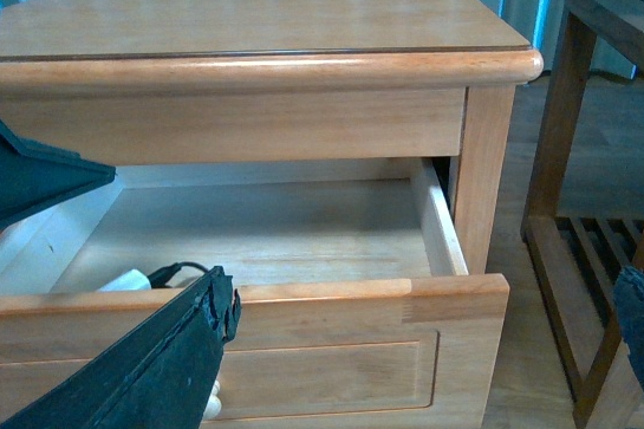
Right now, the drawer at (369, 331) is 0.197 m from the gripper tips.
